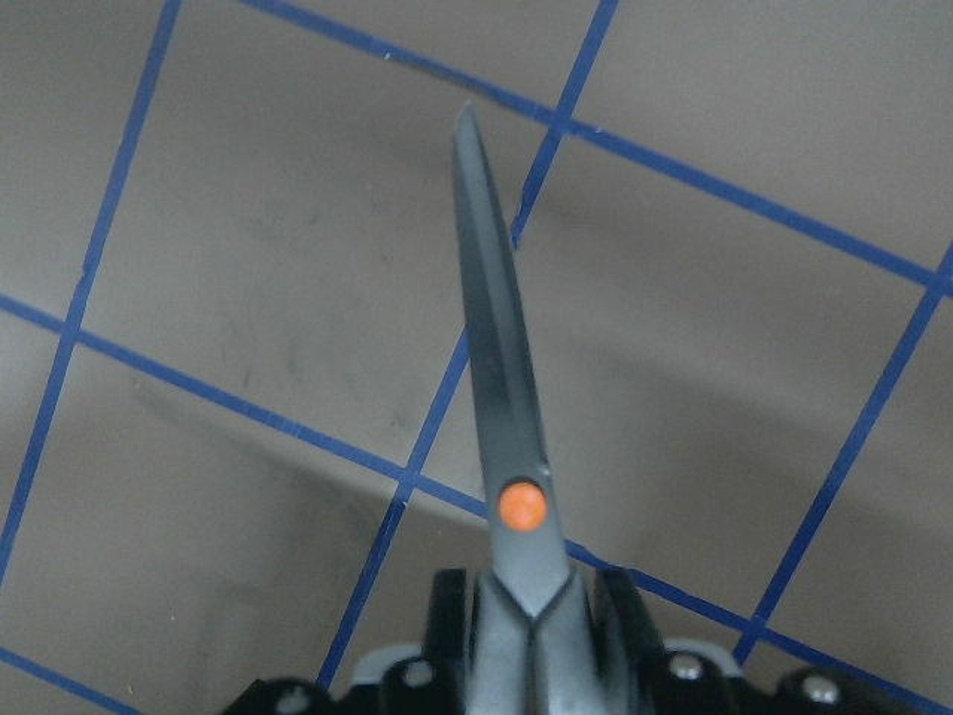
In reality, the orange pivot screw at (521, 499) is 10 millimetres wide.
